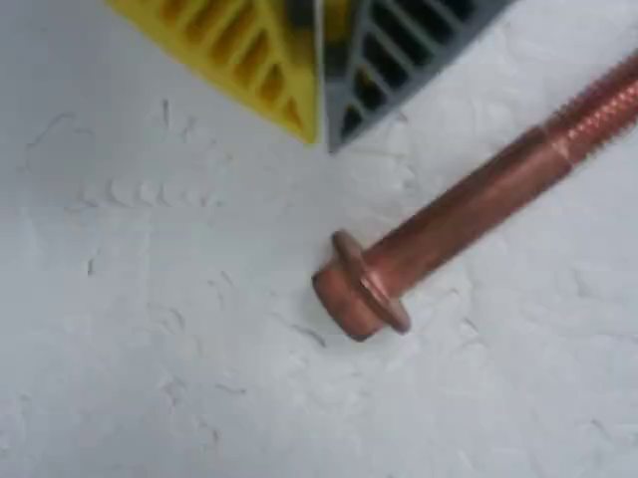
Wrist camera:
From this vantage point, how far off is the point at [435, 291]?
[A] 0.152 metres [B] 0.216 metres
[A] 0.152 metres
